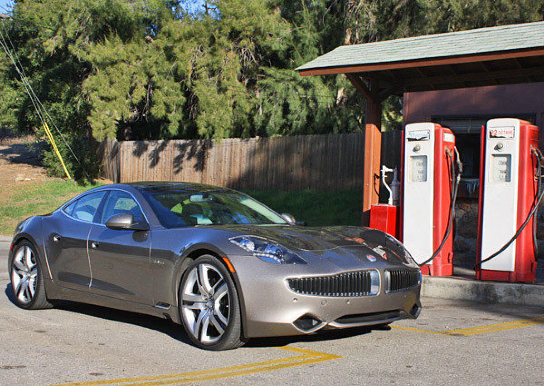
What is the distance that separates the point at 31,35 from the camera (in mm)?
31031

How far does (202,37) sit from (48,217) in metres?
19.1

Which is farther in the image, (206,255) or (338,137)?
(338,137)

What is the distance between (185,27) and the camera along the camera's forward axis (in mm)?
25156

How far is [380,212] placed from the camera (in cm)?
1034

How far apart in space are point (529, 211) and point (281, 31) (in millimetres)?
17414

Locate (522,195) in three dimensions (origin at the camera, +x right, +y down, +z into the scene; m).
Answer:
(3.30, 0.04, 8.59)

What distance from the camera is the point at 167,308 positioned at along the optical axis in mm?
5574

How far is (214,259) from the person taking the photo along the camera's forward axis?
207 inches

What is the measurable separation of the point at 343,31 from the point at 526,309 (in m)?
18.9

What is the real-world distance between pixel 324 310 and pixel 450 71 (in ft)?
29.0

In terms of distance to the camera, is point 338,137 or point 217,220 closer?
point 217,220

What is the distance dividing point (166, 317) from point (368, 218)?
25.5 feet

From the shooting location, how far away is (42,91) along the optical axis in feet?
101

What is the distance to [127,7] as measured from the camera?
86.9ft

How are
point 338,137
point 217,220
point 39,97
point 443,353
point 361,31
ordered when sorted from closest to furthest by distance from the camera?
point 443,353
point 217,220
point 338,137
point 361,31
point 39,97

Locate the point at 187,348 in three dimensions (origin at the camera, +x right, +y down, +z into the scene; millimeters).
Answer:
(-693, 1276, 5344)

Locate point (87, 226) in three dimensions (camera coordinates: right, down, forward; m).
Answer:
(-1.87, 0.34, 6.59)

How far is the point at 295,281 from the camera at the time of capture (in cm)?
501

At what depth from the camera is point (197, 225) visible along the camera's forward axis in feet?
19.4

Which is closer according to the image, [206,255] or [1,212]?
[206,255]

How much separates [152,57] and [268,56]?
15.0ft

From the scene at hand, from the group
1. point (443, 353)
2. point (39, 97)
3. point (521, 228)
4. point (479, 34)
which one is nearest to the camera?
point (443, 353)
